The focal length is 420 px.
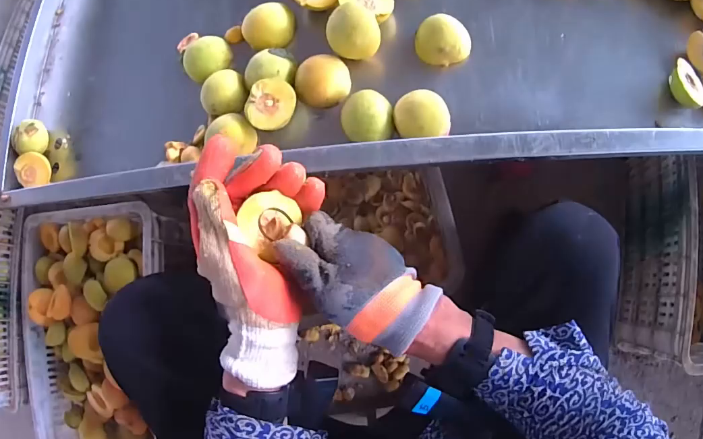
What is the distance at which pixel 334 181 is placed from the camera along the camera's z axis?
0.71 metres

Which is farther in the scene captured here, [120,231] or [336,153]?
[120,231]

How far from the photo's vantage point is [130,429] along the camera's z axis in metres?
0.62

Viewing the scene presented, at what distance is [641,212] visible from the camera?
680 mm

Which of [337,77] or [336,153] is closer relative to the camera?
[336,153]

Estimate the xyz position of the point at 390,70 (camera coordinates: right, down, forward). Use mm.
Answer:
(51, -183, 490)

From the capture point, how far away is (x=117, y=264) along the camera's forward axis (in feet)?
2.02

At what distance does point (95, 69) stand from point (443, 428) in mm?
679

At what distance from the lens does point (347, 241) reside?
1.092 ft

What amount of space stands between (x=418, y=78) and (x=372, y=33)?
8.0cm

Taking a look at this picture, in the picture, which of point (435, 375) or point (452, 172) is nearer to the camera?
point (435, 375)

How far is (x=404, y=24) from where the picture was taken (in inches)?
19.56

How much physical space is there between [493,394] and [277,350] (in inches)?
7.21

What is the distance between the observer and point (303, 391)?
34.7 cm

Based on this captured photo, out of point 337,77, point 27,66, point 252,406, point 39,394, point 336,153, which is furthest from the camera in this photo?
point 39,394

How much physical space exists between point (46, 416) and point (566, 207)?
979 mm

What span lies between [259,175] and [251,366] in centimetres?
16.0

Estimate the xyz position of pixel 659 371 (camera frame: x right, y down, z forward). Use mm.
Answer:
(684, 332, 684)

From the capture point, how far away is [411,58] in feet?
1.58

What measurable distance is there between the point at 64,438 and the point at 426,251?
85.7 centimetres

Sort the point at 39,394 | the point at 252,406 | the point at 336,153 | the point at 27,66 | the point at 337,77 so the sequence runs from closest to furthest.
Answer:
the point at 252,406 → the point at 336,153 → the point at 337,77 → the point at 27,66 → the point at 39,394

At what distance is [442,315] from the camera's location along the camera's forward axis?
325 mm

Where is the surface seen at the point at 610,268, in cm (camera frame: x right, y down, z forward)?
(23.8, 4.5, 32.5)
